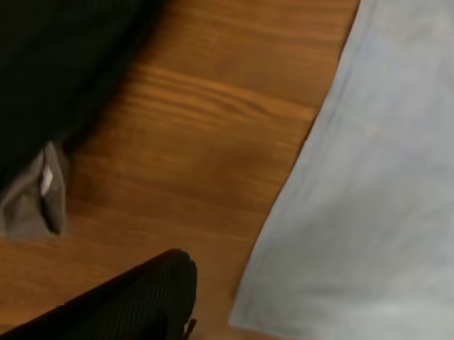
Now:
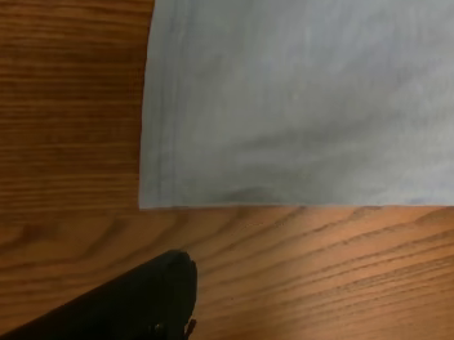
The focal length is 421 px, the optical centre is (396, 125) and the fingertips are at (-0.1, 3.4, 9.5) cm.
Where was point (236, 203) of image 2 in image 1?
[295, 338]
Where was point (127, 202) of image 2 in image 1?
[216, 317]
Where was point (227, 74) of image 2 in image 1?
[318, 234]
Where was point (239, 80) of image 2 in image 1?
[324, 240]
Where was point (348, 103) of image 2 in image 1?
[397, 275]
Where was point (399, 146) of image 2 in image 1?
[428, 317]
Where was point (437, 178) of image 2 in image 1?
out of view
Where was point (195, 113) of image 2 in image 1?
[288, 259]
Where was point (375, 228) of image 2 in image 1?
out of view
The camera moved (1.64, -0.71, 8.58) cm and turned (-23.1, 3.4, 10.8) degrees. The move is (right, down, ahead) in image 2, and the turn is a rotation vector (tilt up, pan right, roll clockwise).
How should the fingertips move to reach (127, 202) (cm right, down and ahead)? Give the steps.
Same point in image 1: (216, 317)
Lens distortion: small
Corrected for the turn = (216, 317) rotated by (23.1, -3.4, -10.8) degrees = (227, 168)
Parallax in x = 227 - 127 = 100 px
Pixels from centre = 227 - 396 = -169 px
Depth = (focal length * move right - pixels from centre * move ahead) / parallax = (421 * 1.64 - (-169) * 8.58) / 100 = (690.44 - (-1450.02)) / 100 = 2140.46 / 100 = 21.4 cm
Right of the camera: about -13.9 cm
Down from the camera: about 4.0 cm
From the fingertips = (right, down, depth) - fingertips = (-13.9, 4.0, 21.4) - (-0.1, 3.4, 9.5) = (-13.8, 0.6, 11.9) cm
Between the fingers? no
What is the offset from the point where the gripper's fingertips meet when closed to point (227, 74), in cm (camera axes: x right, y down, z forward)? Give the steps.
Same point in image 1: (318, 234)
Lens distortion: small
Corrected for the turn = (318, 234) rotated by (23.1, -3.4, -10.8) degrees = (300, 78)
Parallax in x = 300 - 227 = 73 px
Pixels from centre = 300 - 396 = -96 px
Depth = (focal length * move right - pixels from centre * move ahead) / parallax = (421 * 1.64 - (-96) * 8.58) / 73 = (690.44 - (-823.68)) / 73 = 1514.12 / 73 = 20.7 cm
Right of the camera = (x - centre x) * depth / focal length = (227 - 396) * 20.7 / 421 = -8.3 cm
Down from the camera = (y - centre y) * depth / focal length = (74 - 125) * 20.7 / 421 = -2.5 cm
From the fingertips = (right, down, depth) - fingertips = (-8.3, -2.5, 20.7) - (-0.1, 3.4, 9.5) = (-8.2, -5.9, 11.2) cm
Between the fingers? no
